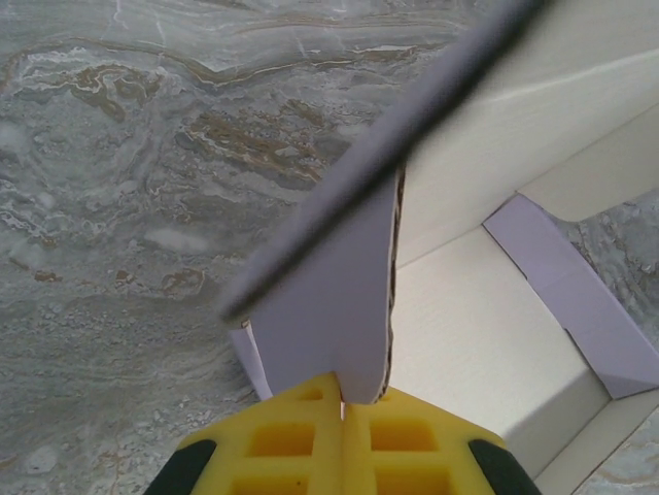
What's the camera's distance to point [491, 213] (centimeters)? 27.7
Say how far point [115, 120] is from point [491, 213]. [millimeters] 252
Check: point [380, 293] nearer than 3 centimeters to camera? Nope.
